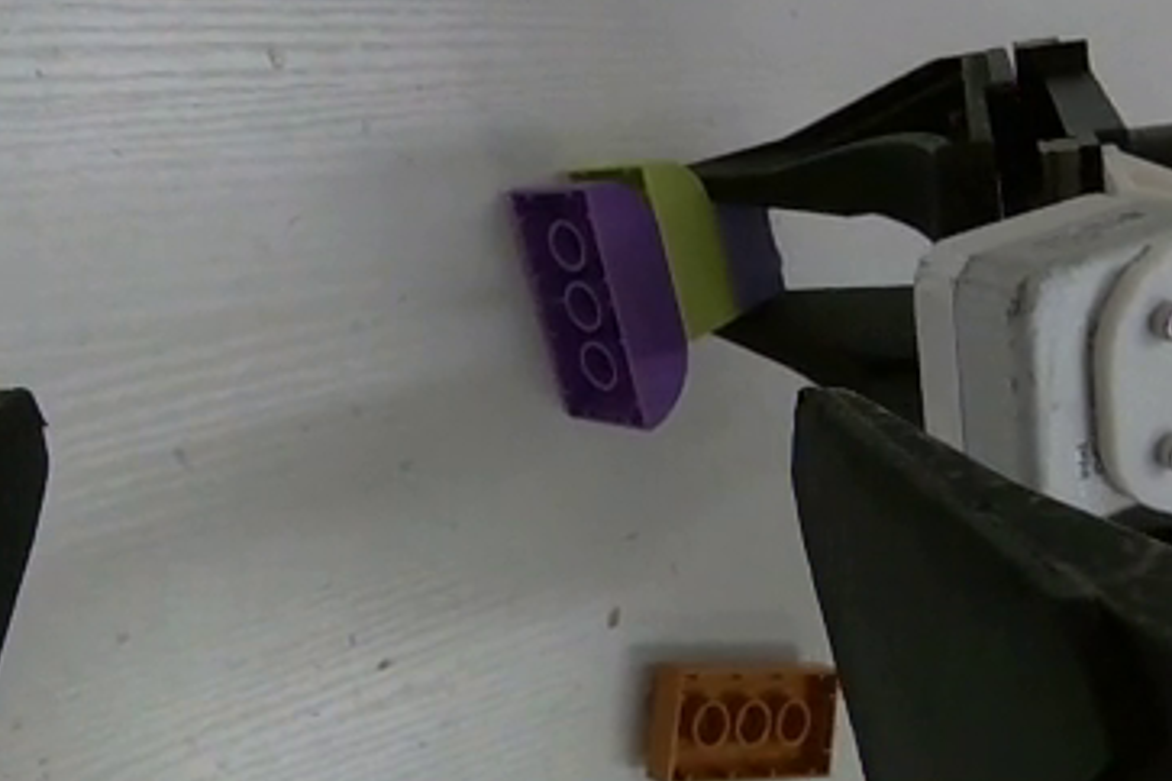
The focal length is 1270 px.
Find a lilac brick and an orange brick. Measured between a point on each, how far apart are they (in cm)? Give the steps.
Lilac brick: at (589, 237), depth: about 30.6 cm
Orange brick: at (724, 721), depth: about 34.9 cm
Offset across the image: about 13.9 cm
Depth offset = 34.9 - 30.6 = 4.3 cm
Total distance = sqrt(offset across the image^2 + depth offset^2) = sqrt(13.9^2 + 4.3^2) = 14.5 cm
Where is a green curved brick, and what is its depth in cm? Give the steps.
Pixel: (689, 227)
Edges: (626, 165), (735, 313)
Size in pixels = sqrt((735 - 626)^2 + (313 - 165)^2) = 184 px
Real size: about 4.8 cm
Distance from the camera = focal length * real size / size in pixels = 1270 * 4.8 / 184 = 33.1 cm
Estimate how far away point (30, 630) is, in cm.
26.2
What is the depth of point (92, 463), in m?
0.270
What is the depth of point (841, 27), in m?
0.396
